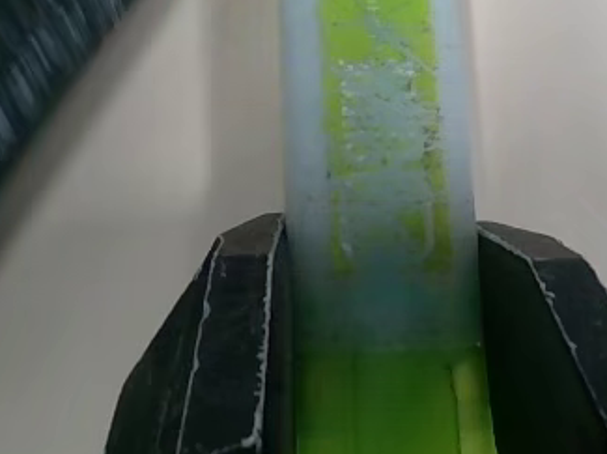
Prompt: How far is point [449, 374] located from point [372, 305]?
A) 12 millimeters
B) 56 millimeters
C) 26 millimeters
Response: A

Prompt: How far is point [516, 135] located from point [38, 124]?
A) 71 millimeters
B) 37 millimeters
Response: A

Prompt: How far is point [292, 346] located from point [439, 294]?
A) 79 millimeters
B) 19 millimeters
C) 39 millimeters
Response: B

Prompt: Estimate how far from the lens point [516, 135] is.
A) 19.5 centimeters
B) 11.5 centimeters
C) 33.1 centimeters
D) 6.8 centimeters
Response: B

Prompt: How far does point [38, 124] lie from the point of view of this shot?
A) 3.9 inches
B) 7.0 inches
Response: A

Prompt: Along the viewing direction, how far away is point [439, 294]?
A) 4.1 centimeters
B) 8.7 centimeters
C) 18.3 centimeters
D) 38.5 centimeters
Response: B

